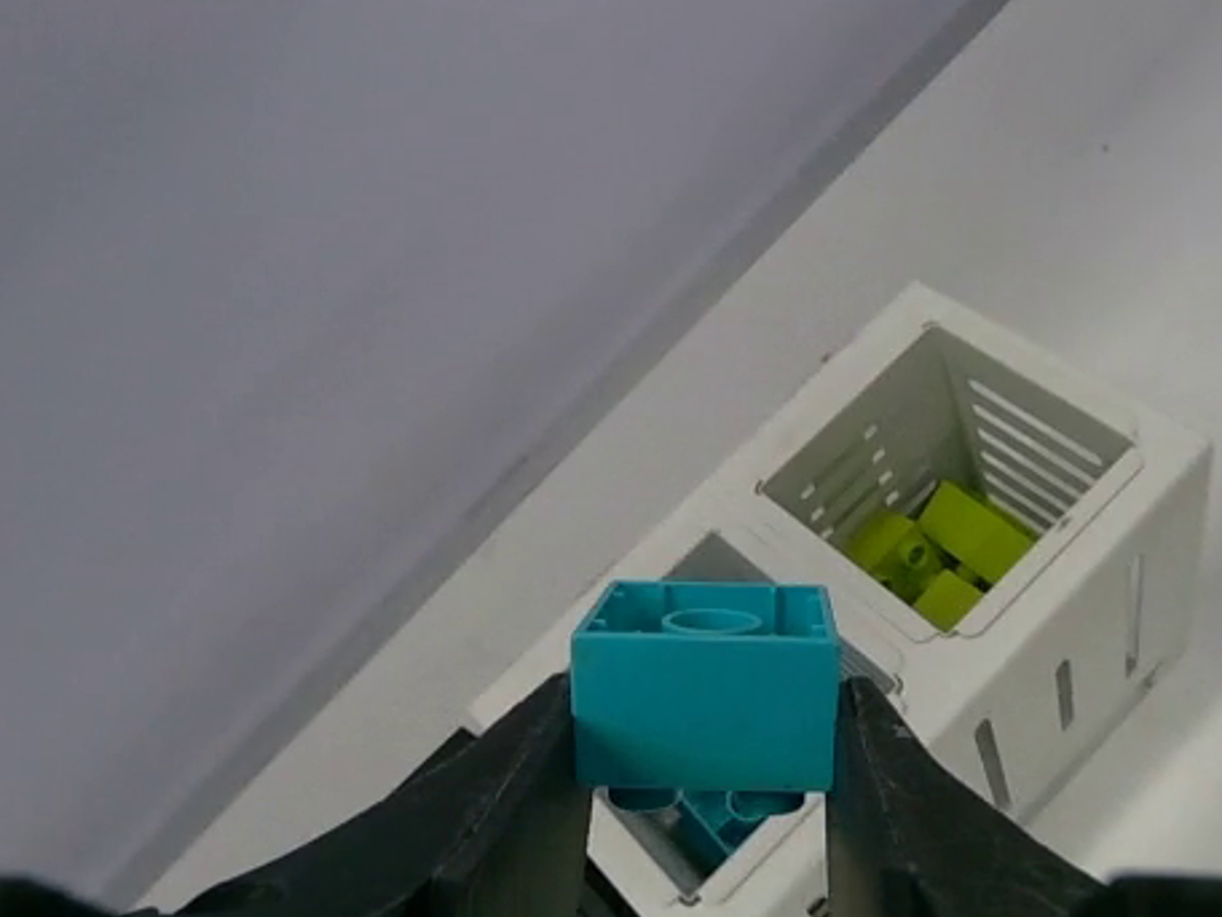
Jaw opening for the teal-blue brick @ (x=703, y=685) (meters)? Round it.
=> Approximately 0.03 meters
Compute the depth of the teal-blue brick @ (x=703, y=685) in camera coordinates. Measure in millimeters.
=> Approximately 126 millimeters
